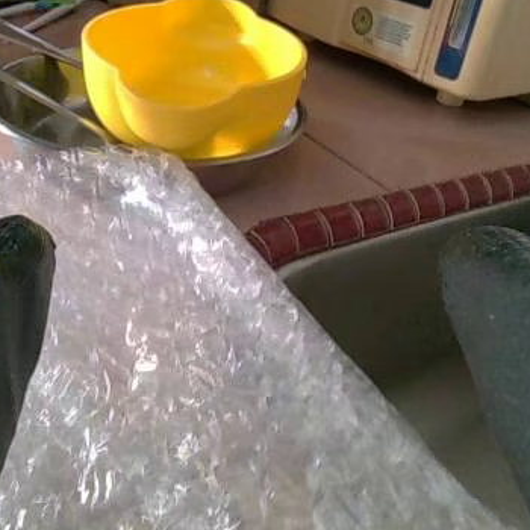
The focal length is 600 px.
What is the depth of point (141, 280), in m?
0.179
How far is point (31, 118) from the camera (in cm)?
31.6
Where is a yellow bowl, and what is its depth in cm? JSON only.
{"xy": [193, 76], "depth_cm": 33.1}
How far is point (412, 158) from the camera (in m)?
0.345
